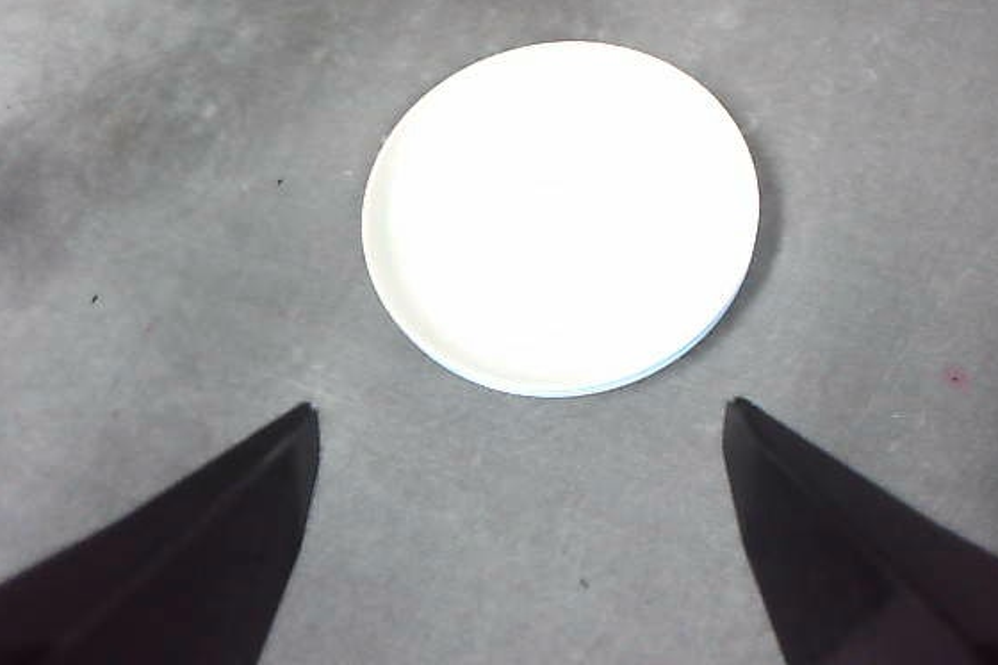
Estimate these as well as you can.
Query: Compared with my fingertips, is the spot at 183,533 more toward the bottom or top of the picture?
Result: The spot at 183,533 is nearer the bottom of the picture than the fingertips.
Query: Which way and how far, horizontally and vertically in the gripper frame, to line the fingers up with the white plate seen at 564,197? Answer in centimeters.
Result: It's 2.4 centimeters right and 6.8 centimeters down in the gripper's frame.
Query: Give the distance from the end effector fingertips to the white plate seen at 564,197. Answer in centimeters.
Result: That's about 32.4 centimeters.
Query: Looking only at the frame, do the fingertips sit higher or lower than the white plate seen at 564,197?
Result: In the frame, the fingertips appear lower than the white plate seen at 564,197.
